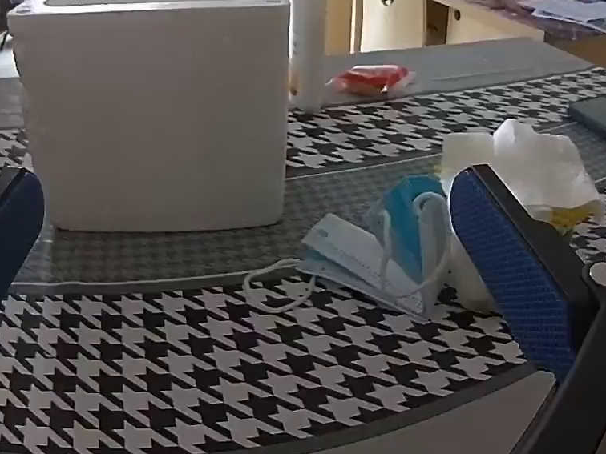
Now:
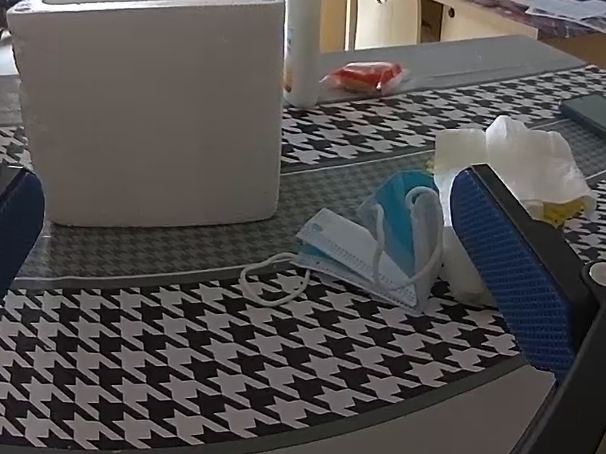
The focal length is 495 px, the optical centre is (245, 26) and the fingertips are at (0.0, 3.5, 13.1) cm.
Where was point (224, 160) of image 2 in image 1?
[229, 161]
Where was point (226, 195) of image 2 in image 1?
[230, 200]
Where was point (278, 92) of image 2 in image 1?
[283, 95]
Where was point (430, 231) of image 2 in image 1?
[438, 237]
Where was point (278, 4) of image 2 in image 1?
[283, 6]
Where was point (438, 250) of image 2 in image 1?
[446, 257]
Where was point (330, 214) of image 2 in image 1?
[336, 219]
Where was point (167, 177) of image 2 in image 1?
[171, 176]
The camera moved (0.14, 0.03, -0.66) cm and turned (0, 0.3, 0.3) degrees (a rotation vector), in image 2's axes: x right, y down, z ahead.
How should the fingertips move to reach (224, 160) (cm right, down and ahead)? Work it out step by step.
Match in image 1: (229, 161)
Lens distortion: small
Corrected for the turn = (229, 161) rotated by (0, -0.3, -0.3) degrees = (227, 161)
Disparity in x = 227 - 224 = 3 px, too small to triangulate
Depth: about 31.7 cm
Right of the camera: about -1.4 cm
Down from the camera: about 8.8 cm
From the fingertips = (right, down, depth) - fingertips = (-1.4, 8.8, 31.7) - (0.0, 3.5, 13.1) = (-1.4, 5.3, 18.6) cm
Between the fingers? no
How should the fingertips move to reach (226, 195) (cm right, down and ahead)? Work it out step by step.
Match in image 1: (230, 200)
Lens distortion: small
Corrected for the turn = (230, 200) rotated by (0, -0.3, -0.3) degrees = (228, 200)
Disparity in y = 200 - 195 = 5 px, too small to triangulate
Depth: about 32.4 cm
Right of the camera: about -1.3 cm
Down from the camera: about 11.6 cm
From the fingertips = (right, down, depth) - fingertips = (-1.3, 11.6, 32.4) - (0.0, 3.5, 13.1) = (-1.3, 8.1, 19.3) cm
Between the fingers? no
